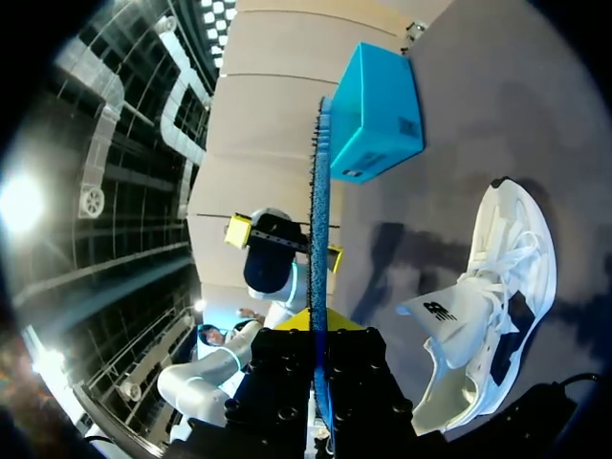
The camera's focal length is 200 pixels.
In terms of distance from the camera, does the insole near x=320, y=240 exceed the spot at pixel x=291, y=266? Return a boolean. False
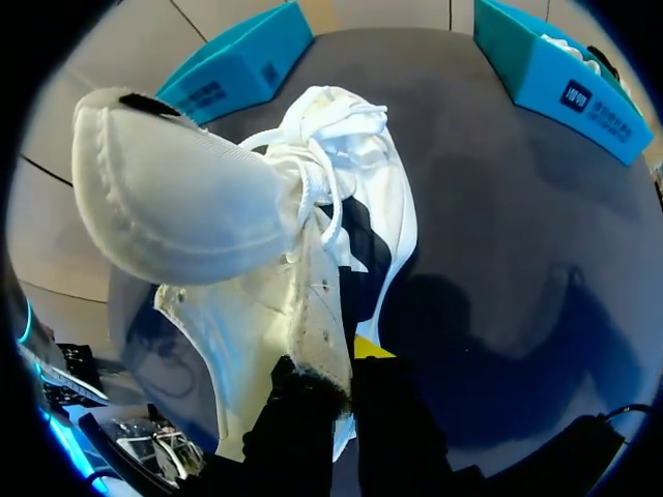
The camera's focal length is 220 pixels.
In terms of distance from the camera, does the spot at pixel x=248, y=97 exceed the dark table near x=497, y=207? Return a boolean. True
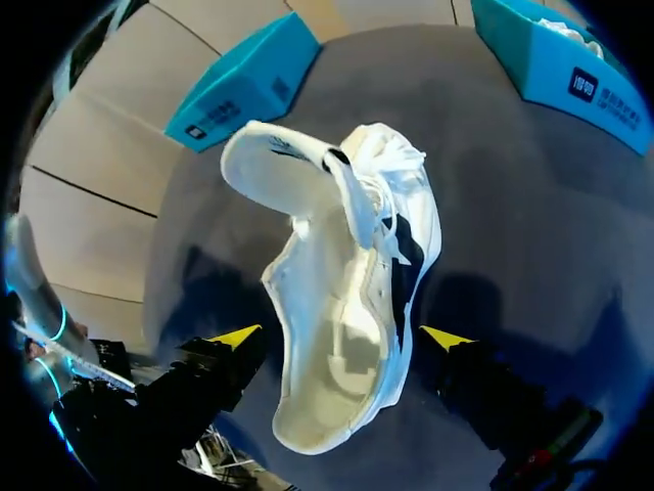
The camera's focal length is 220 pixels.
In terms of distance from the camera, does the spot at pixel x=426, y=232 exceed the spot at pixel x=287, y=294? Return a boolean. True
